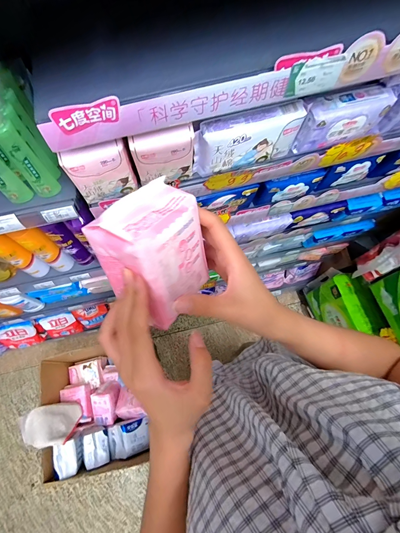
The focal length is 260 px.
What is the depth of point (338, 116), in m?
0.44
